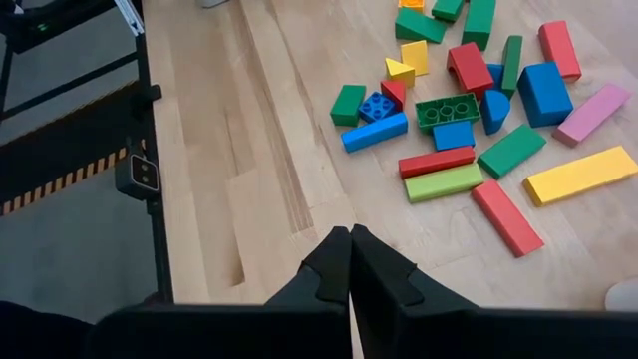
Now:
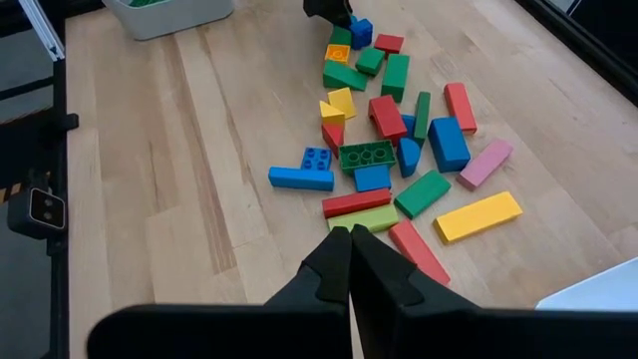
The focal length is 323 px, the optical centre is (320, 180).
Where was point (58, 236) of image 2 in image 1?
[154, 197]
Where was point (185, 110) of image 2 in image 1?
[255, 74]
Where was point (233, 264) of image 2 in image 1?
[310, 224]
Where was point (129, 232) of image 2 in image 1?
[213, 194]
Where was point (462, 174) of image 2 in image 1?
[560, 128]
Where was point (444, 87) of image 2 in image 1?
[539, 27]
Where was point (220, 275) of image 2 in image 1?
[298, 235]
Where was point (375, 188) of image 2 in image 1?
[456, 147]
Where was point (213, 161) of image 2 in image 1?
[285, 123]
